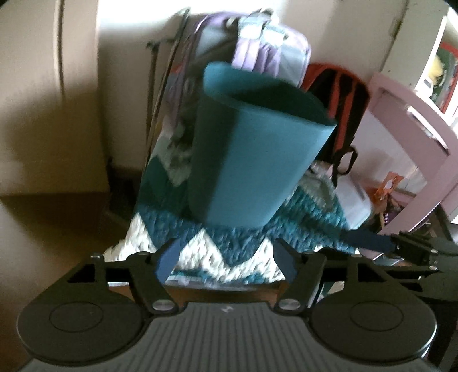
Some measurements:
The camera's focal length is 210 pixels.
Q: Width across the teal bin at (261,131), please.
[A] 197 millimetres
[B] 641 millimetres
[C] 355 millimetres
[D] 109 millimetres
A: [A]
